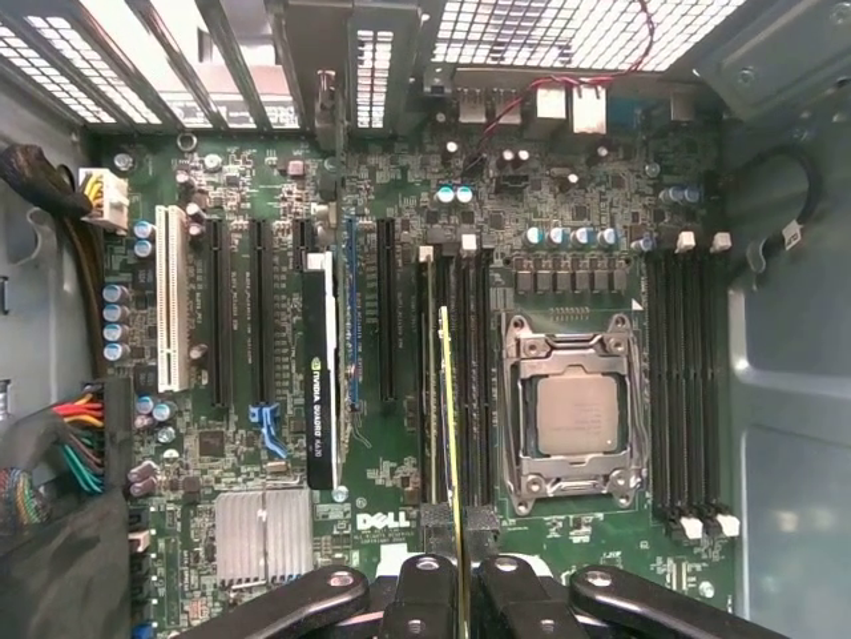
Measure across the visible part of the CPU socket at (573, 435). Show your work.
Physical span ≈ 8.3 cm
Endpoints: (568, 334), (577, 495)
Span in the image = √((577 - 568)² + (495 - 334)²) = 161 px
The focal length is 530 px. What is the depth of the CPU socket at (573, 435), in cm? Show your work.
Distance from the camera = focal length × physical span / span in the image = 530 × 8.3 / 161 = 27.3 cm
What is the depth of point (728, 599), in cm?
28.6
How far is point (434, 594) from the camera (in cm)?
9.6
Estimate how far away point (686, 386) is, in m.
0.284
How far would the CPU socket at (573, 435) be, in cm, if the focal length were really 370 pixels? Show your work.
Distance from the camera = focal length × physical span / span in the image = 370 × 8.3 / 161 = 19.1 cm
